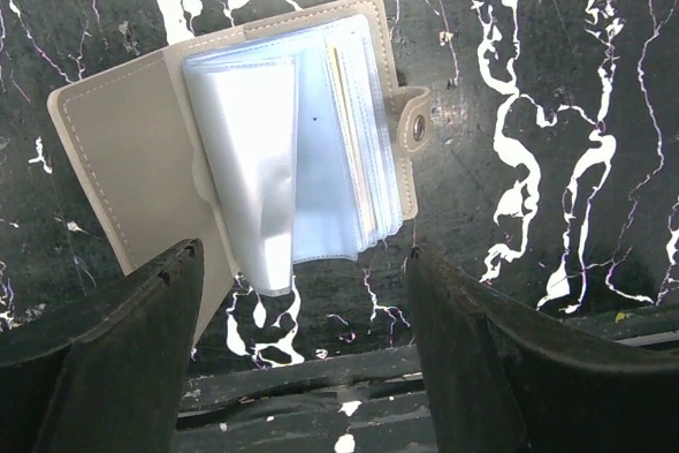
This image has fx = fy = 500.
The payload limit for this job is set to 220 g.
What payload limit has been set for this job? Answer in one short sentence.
The payload limit is 220 g.
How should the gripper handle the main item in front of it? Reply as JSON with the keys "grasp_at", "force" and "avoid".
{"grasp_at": "the stitched edge of the cover", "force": "gentle", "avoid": "creasing or tearing the thin clear sleeves"}
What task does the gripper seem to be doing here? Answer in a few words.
Handling an open card holder, perhaps closing it
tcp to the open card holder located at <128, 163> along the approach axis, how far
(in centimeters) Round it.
Approx. 3 centimeters
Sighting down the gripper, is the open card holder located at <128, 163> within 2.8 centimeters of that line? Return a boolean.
False
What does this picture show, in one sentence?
A grey-beige card holder with clear plastic sleeves lies open on a black surface with white and purple marbled veins, with two dark gripper fingers at the bottom of the view.
